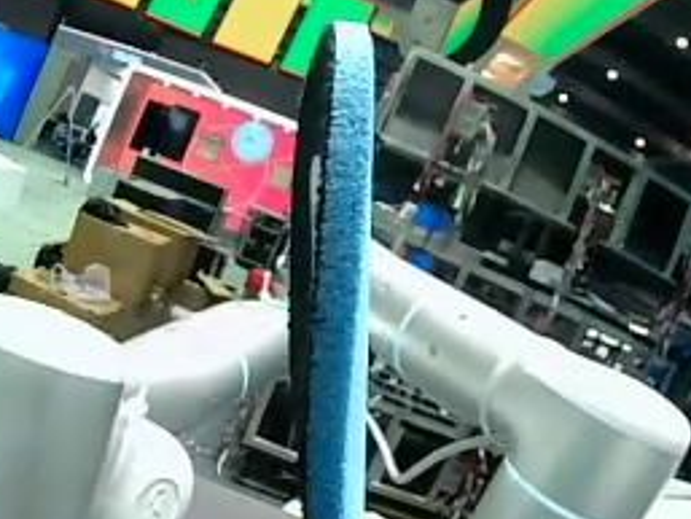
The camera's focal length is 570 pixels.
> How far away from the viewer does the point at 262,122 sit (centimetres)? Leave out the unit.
693.2
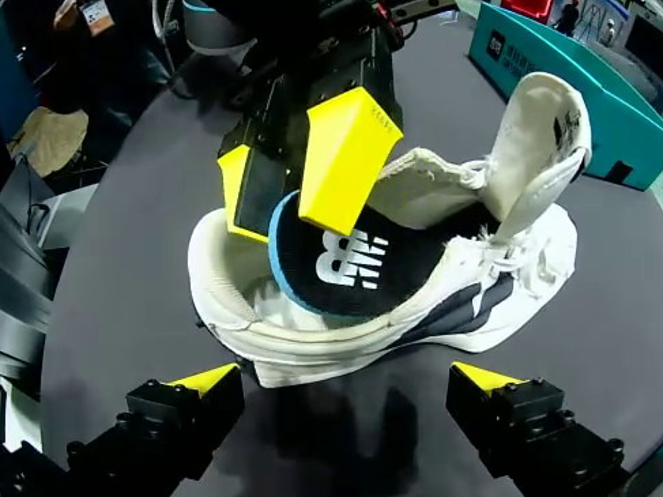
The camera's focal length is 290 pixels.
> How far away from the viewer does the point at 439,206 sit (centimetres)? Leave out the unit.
16.4
